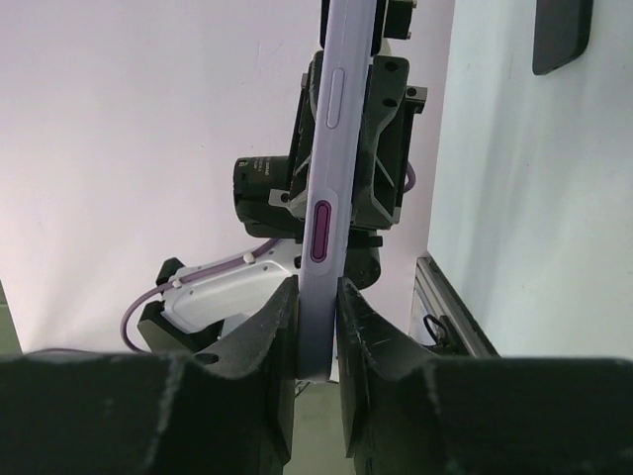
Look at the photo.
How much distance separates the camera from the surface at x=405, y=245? 81.4 centimetres
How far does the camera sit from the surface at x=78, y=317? 87.6 centimetres
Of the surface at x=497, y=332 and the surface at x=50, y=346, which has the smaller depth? the surface at x=497, y=332
